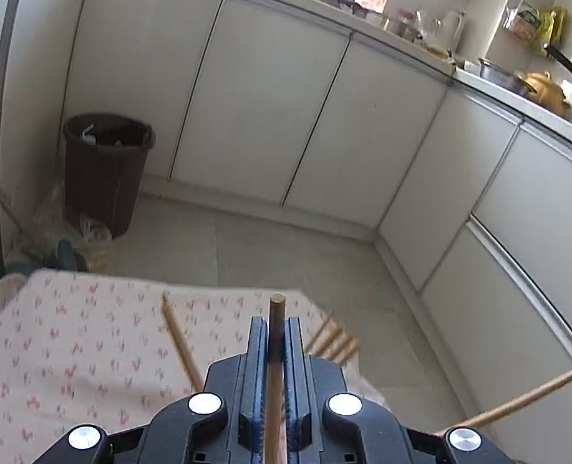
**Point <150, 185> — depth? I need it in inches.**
48.2 inches from the camera.

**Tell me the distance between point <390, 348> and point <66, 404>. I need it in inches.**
Approximately 35.5 inches.

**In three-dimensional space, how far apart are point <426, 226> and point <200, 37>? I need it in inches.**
Looks like 36.1 inches.

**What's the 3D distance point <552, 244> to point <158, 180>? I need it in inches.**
45.7 inches

